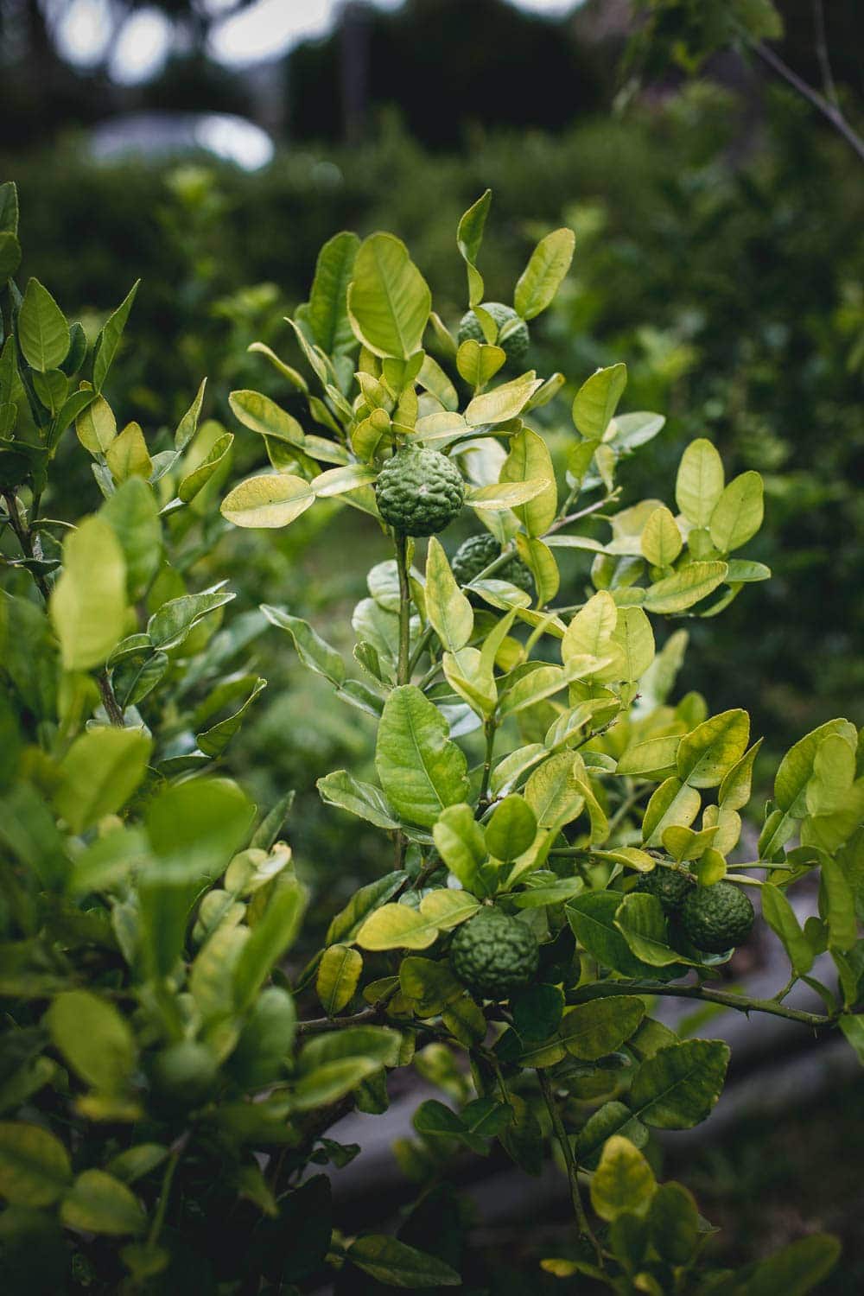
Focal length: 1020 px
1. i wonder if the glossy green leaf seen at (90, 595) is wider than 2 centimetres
Yes
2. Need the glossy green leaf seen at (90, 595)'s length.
~6.6 centimetres
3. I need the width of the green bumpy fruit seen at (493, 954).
~4.8 centimetres
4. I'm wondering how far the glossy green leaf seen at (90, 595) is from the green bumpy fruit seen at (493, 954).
~28.1 centimetres
